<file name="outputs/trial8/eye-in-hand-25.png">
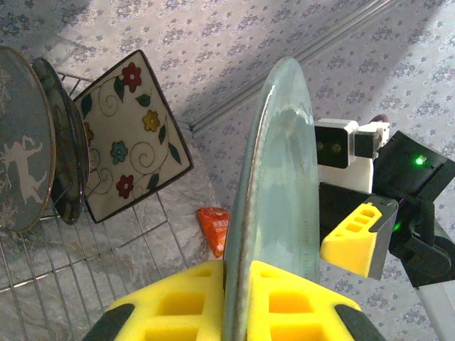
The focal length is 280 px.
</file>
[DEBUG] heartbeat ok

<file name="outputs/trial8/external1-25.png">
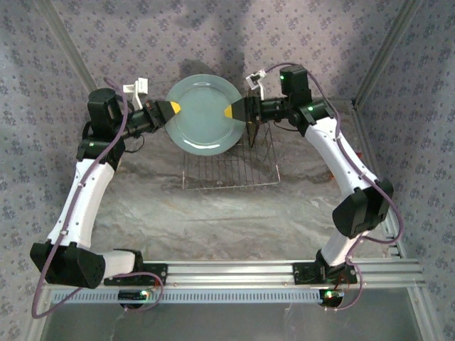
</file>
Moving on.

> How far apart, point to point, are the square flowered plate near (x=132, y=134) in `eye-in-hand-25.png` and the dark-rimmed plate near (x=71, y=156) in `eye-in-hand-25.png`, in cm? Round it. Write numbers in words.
fourteen centimetres
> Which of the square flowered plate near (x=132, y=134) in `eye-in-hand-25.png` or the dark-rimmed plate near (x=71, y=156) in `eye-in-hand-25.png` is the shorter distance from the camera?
the dark-rimmed plate
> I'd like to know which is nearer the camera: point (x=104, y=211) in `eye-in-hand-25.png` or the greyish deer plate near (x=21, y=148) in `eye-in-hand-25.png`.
the greyish deer plate near (x=21, y=148) in `eye-in-hand-25.png`
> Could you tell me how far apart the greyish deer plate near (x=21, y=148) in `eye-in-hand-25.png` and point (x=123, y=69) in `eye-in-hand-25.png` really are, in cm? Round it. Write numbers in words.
twenty centimetres
